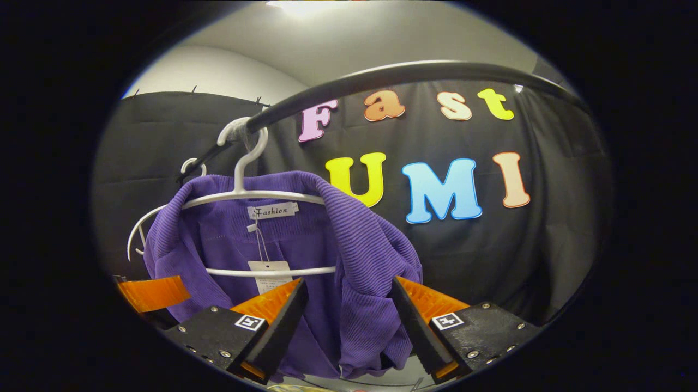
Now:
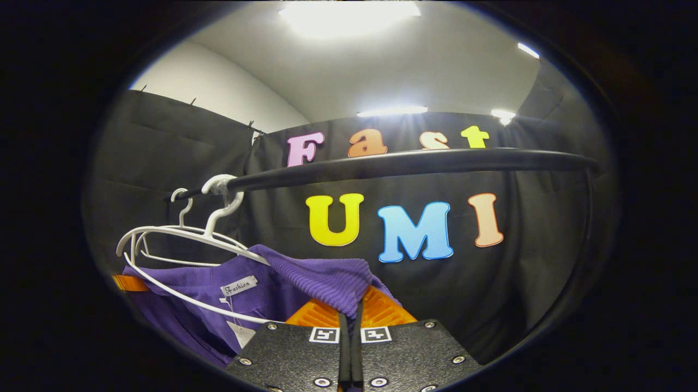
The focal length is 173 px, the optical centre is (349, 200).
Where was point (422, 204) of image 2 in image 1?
[447, 161]
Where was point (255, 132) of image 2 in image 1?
[264, 106]
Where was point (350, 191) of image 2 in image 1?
[371, 150]
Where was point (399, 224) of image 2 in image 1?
[425, 181]
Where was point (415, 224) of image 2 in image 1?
[442, 181]
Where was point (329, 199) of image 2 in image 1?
[350, 161]
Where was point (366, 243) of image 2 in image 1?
[391, 203]
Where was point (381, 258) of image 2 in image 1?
[409, 218]
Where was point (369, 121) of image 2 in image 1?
hidden
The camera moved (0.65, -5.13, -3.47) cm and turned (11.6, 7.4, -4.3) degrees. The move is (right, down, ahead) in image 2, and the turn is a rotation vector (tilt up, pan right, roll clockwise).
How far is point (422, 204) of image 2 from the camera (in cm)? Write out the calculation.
Same point in image 1: (447, 161)
Lens distortion: too large to triangulate
Estimated depth: about 83.4 cm
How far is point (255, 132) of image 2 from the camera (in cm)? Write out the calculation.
Same point in image 1: (264, 106)
Lens distortion: too large to triangulate
Estimated depth: about 133.2 cm
